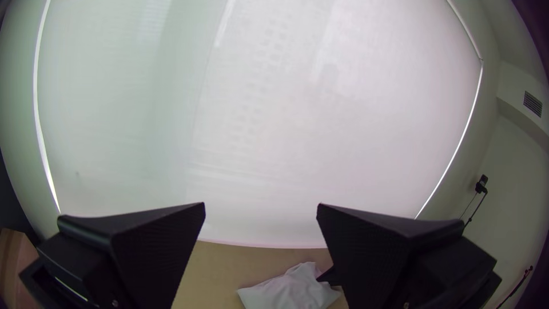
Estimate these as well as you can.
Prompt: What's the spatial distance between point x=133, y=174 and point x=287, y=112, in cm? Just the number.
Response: 46.4

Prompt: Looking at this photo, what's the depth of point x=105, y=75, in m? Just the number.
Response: 0.336

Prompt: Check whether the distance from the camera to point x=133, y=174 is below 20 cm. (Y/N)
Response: N

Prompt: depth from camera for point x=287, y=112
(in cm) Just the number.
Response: 47.5

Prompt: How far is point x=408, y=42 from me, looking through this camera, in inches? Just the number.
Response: 15.8

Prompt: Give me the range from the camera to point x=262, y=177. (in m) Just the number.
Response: 0.562

